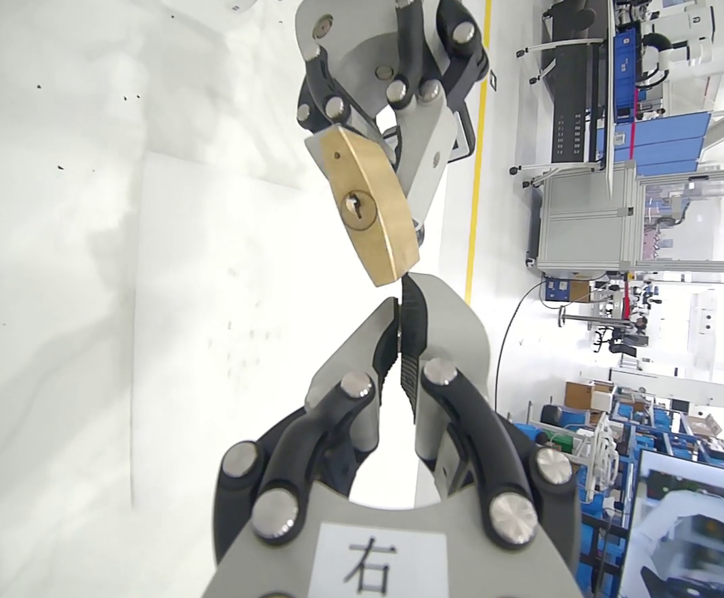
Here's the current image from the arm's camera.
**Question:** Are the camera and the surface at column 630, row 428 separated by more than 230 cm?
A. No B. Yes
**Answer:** B. Yes

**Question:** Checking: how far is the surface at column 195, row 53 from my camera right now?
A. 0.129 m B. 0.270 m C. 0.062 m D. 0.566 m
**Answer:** B. 0.270 m

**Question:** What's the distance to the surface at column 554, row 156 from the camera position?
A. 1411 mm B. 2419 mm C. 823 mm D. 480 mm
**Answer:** B. 2419 mm

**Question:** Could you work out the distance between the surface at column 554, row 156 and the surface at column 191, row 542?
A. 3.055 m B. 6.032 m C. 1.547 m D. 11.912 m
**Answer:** A. 3.055 m

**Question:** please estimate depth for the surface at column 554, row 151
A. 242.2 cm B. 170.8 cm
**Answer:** A. 242.2 cm

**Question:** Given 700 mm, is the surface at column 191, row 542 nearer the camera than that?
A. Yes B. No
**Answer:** A. Yes

